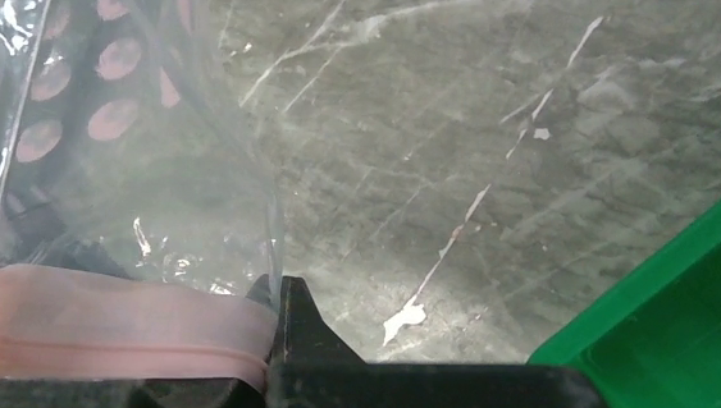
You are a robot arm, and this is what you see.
The camera depth at pixel (378, 356) is 0.35 m.
In this photo, of pixel (414, 223) and pixel (232, 50), the more distant one is pixel (232, 50).
The distance between the lens and pixel (488, 251) is 0.32 m.
Measured from the camera, pixel (361, 42) is 0.35 m away.
From the viewpoint of this photo, pixel (639, 44) is 0.29 m away.
The camera is separated from pixel (407, 115) by 0.34 m.
The distance separating pixel (378, 356) and pixel (639, 44) is roughly 0.22 m.
